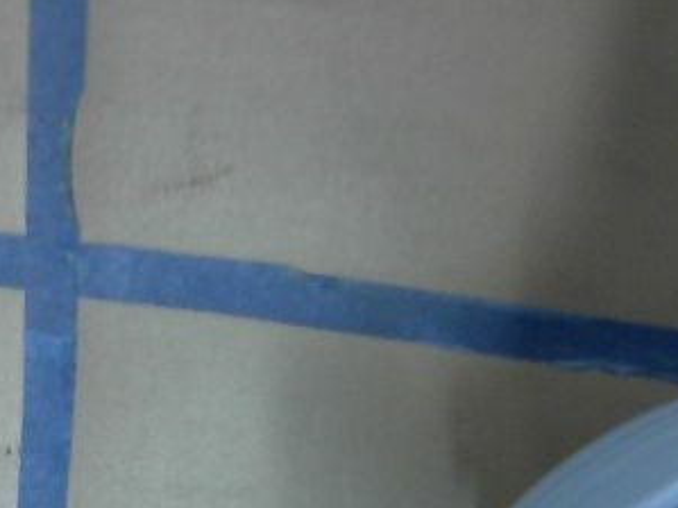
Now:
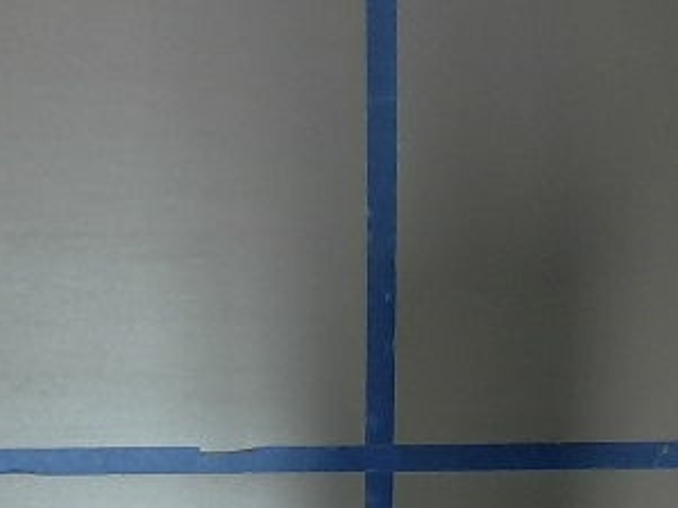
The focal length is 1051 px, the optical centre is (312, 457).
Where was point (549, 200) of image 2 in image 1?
out of view
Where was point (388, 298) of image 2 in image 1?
out of view
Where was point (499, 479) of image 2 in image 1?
out of view
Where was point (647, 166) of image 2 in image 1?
out of view
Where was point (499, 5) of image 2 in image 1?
out of view
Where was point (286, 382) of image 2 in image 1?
out of view
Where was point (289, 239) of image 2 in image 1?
out of view
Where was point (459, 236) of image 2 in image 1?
out of view
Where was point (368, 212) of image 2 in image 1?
out of view
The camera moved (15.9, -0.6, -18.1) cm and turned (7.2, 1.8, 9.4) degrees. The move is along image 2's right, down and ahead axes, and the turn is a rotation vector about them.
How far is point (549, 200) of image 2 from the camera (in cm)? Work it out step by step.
Same point in image 1: out of view, so can't triangulate
Depth by eye ~ 35.2 cm
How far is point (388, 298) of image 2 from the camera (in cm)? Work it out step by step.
Same point in image 1: out of view, so can't triangulate
Depth by eye ~ 36.1 cm
